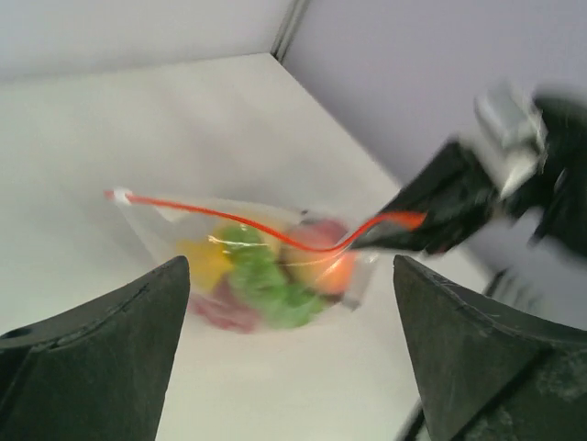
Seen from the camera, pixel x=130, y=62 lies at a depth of 61.2 centimetres.
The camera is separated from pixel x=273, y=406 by 40.6 centimetres.
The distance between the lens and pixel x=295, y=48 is 85.6 centimetres.
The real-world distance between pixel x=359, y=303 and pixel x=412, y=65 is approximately 47.7 centimetres.
